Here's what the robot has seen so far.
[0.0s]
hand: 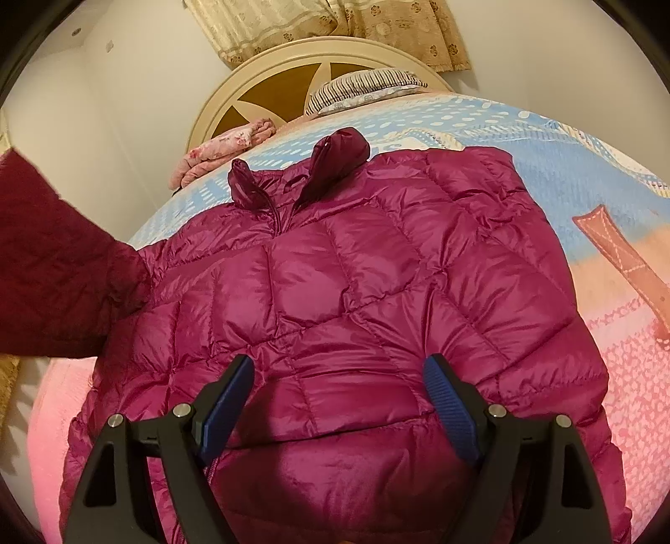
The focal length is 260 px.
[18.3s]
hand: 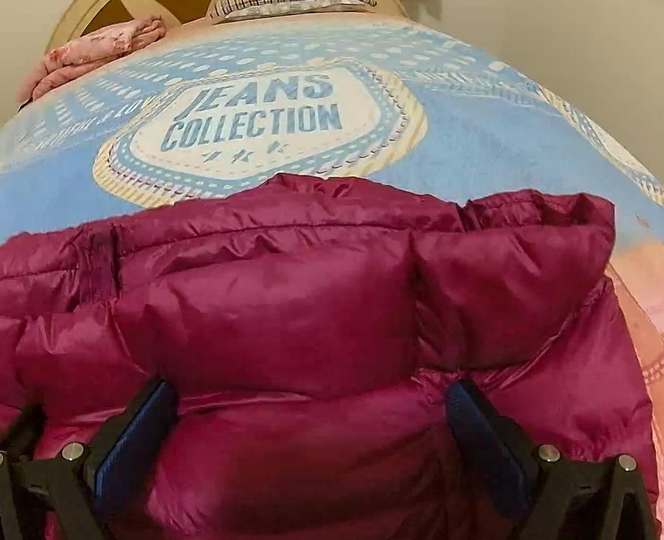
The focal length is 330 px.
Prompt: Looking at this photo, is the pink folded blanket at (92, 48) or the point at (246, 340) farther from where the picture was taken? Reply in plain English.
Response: That's the pink folded blanket at (92, 48).

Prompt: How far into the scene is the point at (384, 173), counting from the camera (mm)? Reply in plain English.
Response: Estimated at 221 millimetres.

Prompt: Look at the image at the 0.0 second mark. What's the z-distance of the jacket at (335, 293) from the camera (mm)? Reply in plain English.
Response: The camera is 141 millimetres from the jacket at (335, 293).

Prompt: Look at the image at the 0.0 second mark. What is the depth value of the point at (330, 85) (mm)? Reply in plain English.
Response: Its depth is about 1025 millimetres.

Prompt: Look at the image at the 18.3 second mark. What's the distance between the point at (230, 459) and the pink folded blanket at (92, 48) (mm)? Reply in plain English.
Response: About 1249 millimetres, straight-line.

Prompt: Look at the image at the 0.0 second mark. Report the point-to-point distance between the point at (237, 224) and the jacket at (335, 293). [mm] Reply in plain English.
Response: Just about 201 millimetres.

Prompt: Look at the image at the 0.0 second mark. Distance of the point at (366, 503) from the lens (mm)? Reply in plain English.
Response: 68 millimetres, roughly.

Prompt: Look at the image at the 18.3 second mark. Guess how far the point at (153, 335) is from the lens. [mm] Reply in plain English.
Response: I'd estimate 93 millimetres.

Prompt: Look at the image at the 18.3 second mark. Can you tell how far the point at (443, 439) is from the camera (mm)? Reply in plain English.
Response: 93 millimetres or so.

